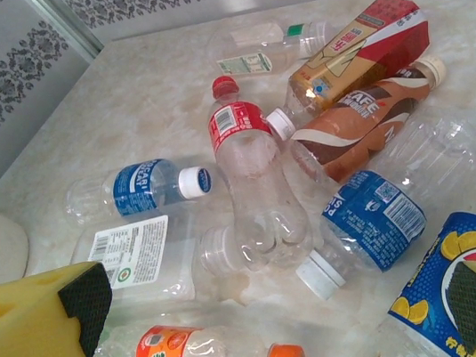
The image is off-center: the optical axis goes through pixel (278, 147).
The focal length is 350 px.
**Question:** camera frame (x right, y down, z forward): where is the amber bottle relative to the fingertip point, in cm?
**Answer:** (7.5, -12.7, 23.5)

